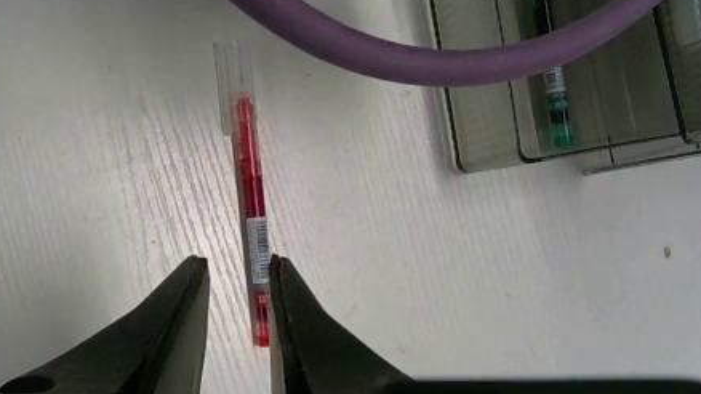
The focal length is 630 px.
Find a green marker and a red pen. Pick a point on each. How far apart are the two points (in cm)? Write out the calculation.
Green marker: at (543, 18), depth ≈ 34.1 cm
Red pen: at (234, 66), depth ≈ 29.6 cm
Offset across the image ≈ 17.1 cm
Depth offset = 34.1 - 29.6 = 4.5 cm
Straight-line distance = √(offset across the image² + depth offset²) = √(17.1² + 4.5²) = 17.7 cm
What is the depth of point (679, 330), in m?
0.361
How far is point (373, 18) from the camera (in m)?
0.321
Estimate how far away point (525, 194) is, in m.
0.338
